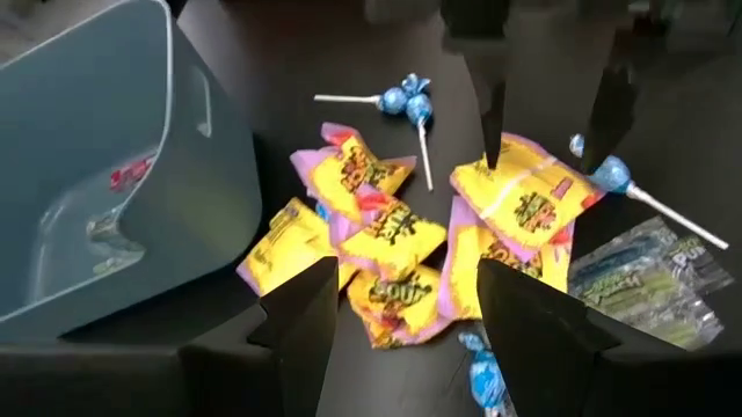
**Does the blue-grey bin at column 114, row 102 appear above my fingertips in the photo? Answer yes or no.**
Yes.

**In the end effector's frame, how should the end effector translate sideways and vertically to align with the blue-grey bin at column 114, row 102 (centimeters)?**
It's 23.9 centimeters left and 3.5 centimeters up in the gripper's frame.

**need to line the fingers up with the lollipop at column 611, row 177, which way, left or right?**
right

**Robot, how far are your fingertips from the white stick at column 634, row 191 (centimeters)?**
Around 18.9 centimeters, I'd say.

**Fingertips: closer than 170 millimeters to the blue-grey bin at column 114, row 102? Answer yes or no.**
no

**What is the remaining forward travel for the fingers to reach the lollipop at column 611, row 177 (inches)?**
4.7 inches more.

